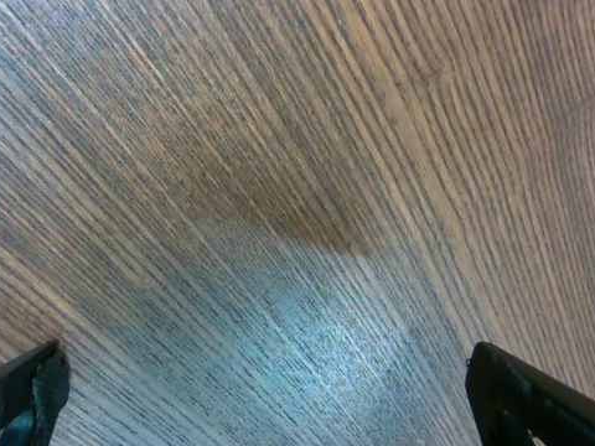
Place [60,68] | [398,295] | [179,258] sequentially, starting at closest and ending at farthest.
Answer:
[60,68] < [179,258] < [398,295]

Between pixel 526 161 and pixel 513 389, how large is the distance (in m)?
0.074

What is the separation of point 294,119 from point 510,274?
94mm

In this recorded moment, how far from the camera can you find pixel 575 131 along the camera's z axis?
0.429 feet

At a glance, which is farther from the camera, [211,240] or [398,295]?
[398,295]

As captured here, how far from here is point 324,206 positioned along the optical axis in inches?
4.21

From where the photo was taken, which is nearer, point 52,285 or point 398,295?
point 52,285

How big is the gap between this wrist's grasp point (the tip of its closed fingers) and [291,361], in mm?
26

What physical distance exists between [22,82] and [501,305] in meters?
0.153

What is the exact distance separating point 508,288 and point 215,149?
111 millimetres

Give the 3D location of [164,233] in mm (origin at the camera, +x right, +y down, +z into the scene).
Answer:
(-32, 3, 94)

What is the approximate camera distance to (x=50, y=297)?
8.9 centimetres

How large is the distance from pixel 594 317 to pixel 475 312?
62 mm

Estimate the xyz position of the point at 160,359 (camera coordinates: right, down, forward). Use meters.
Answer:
(-0.036, 0.036, 0.104)

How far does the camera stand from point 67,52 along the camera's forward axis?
0.076 meters

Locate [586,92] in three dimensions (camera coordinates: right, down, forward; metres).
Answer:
(0.087, -0.040, 0.127)

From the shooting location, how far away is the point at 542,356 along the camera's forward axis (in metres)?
0.161

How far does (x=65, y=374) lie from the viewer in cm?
9.3

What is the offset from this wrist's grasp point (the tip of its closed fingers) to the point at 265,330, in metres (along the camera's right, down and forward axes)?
(-0.001, -0.004, 0.018)

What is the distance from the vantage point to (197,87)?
0.284 feet

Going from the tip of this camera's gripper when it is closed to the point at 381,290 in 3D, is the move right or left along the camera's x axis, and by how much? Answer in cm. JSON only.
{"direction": "right", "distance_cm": 3.3}

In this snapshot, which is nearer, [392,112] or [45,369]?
[45,369]

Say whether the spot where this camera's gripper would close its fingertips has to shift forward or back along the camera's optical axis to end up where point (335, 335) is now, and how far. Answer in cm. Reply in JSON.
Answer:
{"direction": "forward", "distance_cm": 2.7}

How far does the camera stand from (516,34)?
11.2 cm

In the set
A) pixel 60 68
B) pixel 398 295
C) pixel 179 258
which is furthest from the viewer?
pixel 398 295

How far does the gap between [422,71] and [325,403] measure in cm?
10.2

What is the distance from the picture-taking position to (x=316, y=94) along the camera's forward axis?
0.318ft
